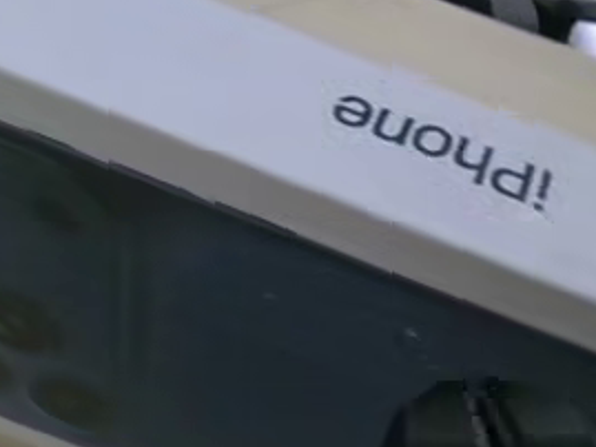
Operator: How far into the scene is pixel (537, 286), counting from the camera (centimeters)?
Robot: 10.2 cm.
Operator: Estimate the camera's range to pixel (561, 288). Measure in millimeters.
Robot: 101 mm.
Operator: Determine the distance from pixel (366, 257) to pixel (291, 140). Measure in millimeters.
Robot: 17 mm.
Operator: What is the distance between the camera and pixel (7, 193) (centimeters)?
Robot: 12.3 cm.
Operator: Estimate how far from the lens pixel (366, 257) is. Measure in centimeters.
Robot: 10.9 cm.
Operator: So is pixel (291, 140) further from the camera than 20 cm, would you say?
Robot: No.
